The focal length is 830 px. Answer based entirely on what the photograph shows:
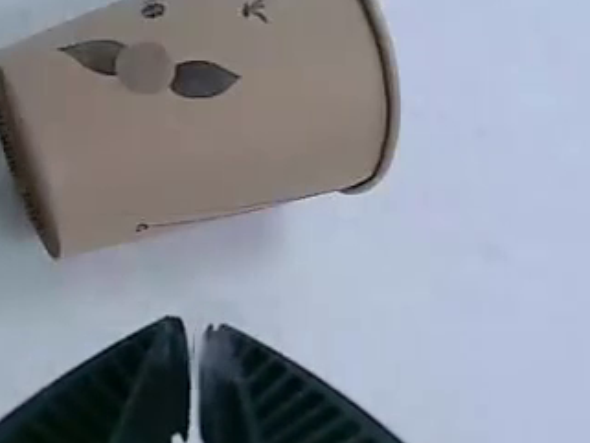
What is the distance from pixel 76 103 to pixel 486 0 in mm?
193

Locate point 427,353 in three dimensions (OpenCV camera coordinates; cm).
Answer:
(4.2, 4.2, 26.8)

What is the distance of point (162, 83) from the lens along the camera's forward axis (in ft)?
0.58

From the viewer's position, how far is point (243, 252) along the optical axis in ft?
0.82

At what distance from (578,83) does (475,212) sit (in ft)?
0.25

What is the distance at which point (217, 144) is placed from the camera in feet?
0.60

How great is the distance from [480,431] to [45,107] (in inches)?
6.86

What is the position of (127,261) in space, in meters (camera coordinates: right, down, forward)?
(-0.048, 0.012, 0.233)

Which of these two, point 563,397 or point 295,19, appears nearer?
point 295,19

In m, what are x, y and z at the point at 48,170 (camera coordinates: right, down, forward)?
(-0.052, -0.011, 0.171)

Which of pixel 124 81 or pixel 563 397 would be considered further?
pixel 563 397

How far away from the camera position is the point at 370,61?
7.53 inches

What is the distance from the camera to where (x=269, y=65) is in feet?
0.60

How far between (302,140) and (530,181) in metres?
0.14

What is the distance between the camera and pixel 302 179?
0.647ft

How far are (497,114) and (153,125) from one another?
0.540 feet

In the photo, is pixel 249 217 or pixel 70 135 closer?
pixel 70 135

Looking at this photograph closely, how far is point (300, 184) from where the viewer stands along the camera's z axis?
0.20m

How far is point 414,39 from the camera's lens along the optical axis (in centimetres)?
29.7

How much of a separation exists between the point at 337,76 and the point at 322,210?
8.1 centimetres

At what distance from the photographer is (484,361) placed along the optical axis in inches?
10.90
